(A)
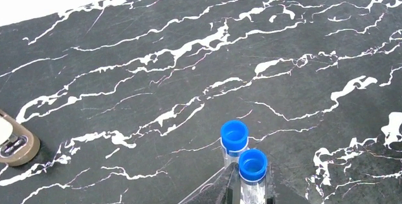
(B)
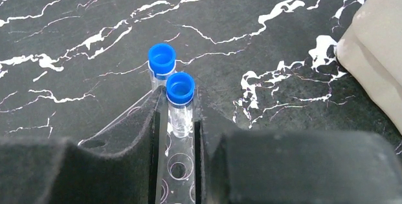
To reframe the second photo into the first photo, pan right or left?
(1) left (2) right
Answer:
(1)
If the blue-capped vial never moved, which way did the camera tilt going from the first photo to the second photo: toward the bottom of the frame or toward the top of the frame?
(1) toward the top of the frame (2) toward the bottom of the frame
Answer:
(2)
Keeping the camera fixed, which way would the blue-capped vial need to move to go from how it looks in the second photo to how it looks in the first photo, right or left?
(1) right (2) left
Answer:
(1)
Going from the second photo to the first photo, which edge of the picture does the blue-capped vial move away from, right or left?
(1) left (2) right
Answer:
(1)
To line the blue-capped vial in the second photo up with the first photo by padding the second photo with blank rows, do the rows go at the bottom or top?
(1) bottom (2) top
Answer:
(2)
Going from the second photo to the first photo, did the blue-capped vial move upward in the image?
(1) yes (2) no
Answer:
(2)
